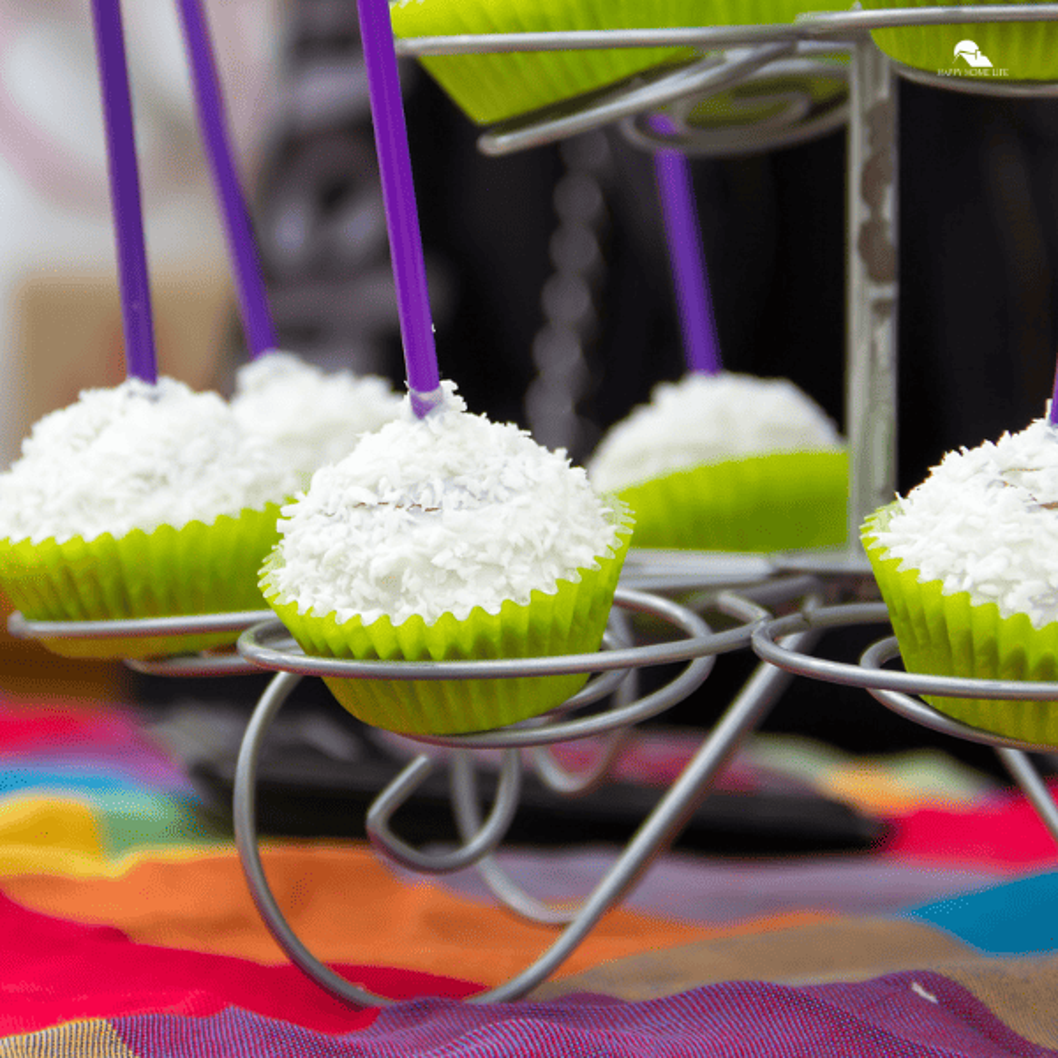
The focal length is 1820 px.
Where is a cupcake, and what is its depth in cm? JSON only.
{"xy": [448, 566], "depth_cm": 32.6}
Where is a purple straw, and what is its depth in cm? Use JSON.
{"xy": [686, 256], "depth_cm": 48.5}
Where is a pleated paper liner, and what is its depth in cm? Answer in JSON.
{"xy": [462, 644], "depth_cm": 32.7}
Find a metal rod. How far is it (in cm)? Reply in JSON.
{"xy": [870, 288], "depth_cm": 39.2}
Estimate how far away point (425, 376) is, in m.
0.33
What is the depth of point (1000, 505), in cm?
32.0
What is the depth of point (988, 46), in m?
0.34
